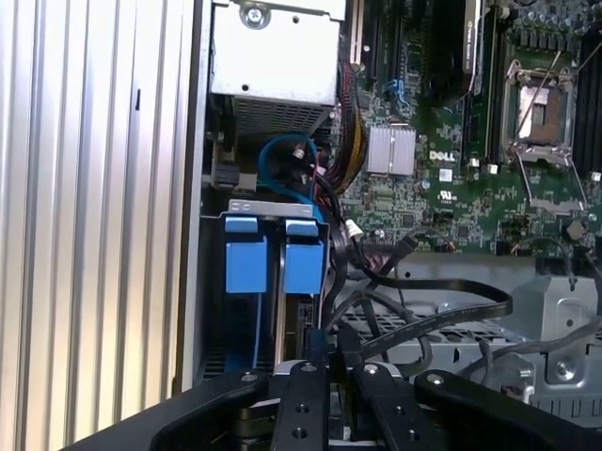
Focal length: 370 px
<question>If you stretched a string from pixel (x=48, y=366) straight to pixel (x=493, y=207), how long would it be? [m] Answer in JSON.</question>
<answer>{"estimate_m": 0.434}</answer>
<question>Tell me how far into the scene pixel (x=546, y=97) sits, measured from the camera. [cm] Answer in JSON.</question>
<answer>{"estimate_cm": 36.3}</answer>
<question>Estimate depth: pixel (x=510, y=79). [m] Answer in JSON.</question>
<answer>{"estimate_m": 0.358}</answer>
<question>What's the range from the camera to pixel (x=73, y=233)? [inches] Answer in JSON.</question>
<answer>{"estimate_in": 12.6}</answer>
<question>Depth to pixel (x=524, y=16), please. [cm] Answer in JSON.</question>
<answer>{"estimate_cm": 35.4}</answer>
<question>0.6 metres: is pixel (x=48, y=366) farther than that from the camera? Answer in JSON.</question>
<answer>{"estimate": false}</answer>
